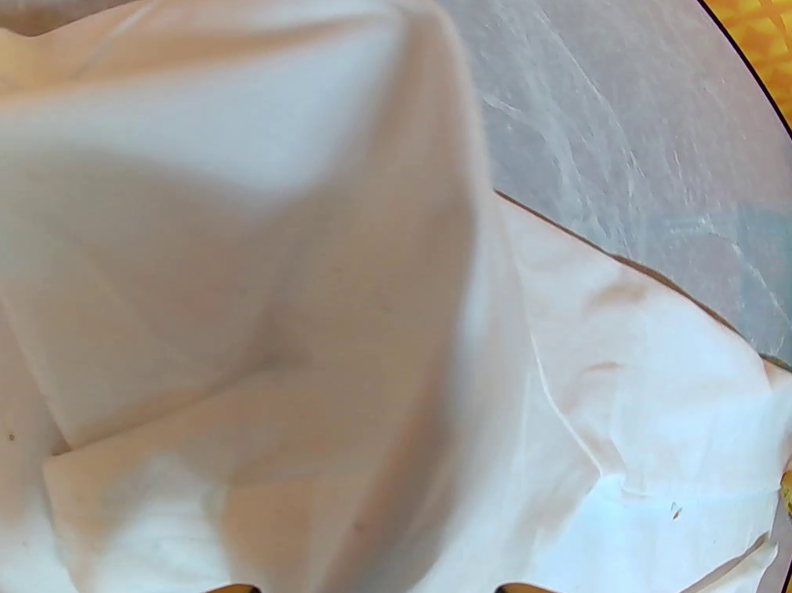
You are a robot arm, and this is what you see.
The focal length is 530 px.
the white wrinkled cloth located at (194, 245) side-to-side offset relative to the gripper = 36 mm left
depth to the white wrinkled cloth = 132 mm
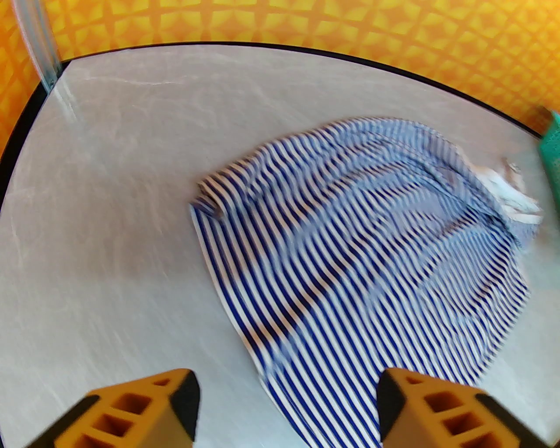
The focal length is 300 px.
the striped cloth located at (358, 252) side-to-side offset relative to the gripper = 87 mm right
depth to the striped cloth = 273 mm
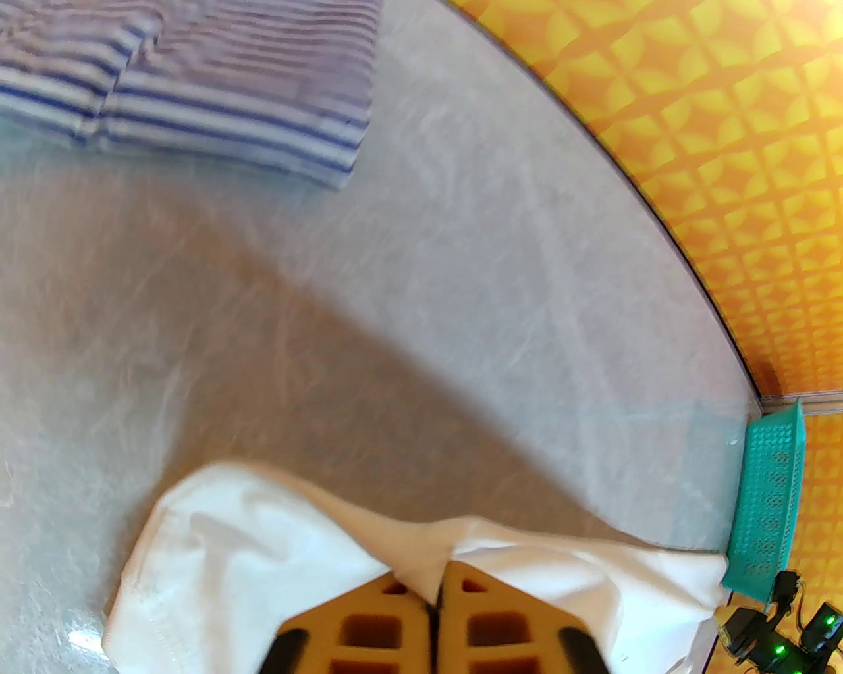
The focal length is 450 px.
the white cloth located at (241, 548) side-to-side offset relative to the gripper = 61 mm left
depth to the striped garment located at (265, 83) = 134 mm
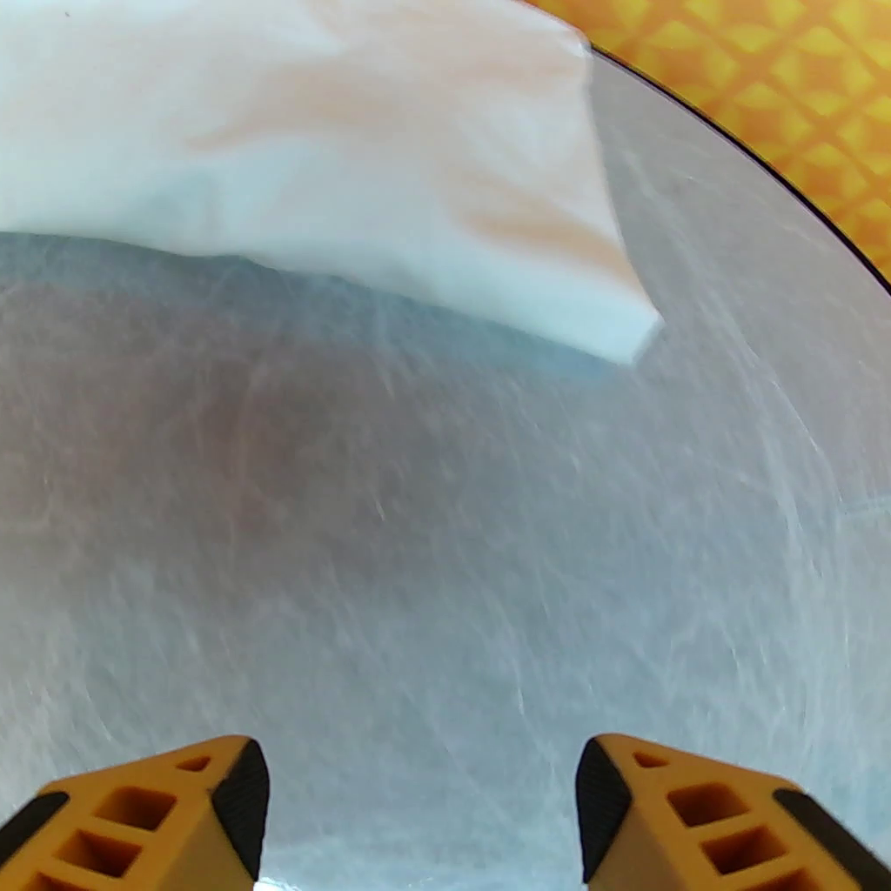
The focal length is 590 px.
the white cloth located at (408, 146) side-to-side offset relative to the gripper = 12 mm right
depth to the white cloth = 178 mm
